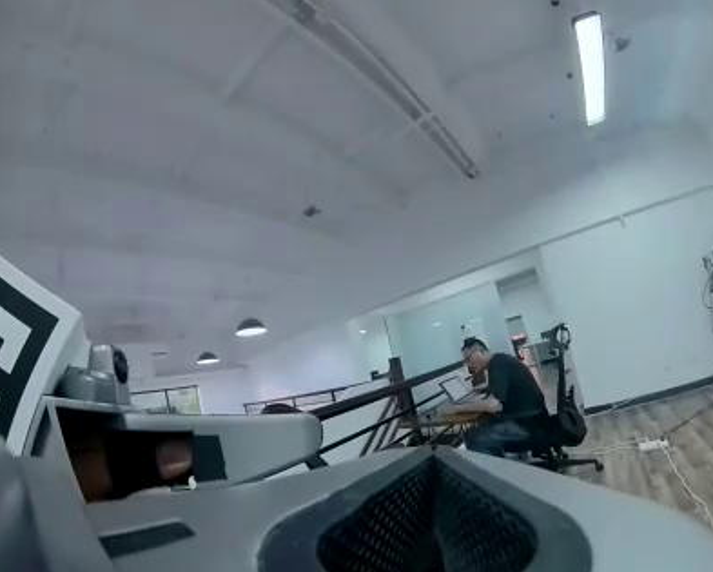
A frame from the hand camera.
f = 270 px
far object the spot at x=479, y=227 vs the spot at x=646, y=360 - The spot at x=479, y=227.
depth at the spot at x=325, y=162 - 3.31 m.
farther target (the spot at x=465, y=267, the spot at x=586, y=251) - The spot at x=465, y=267.
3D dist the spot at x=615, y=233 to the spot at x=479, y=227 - 1.70 m.
